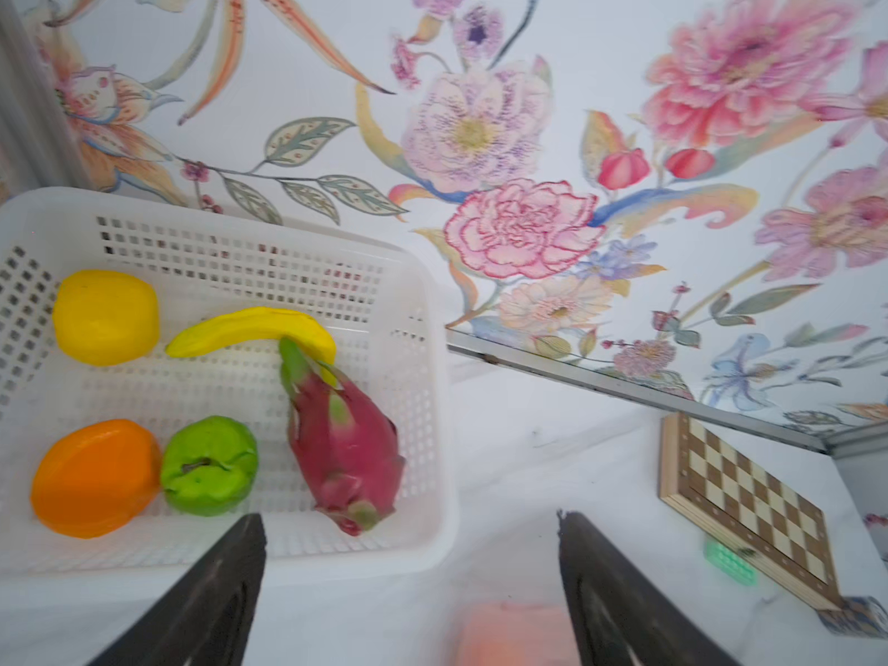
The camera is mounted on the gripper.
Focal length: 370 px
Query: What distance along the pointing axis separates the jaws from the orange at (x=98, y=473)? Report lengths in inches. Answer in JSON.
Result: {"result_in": 4.8}
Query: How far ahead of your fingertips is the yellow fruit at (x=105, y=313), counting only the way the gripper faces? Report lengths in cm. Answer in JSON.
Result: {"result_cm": 20.0}
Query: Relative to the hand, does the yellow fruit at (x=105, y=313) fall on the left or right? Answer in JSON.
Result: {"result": "left"}
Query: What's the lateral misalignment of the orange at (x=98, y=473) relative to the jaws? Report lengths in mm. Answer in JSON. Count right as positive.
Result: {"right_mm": -213}
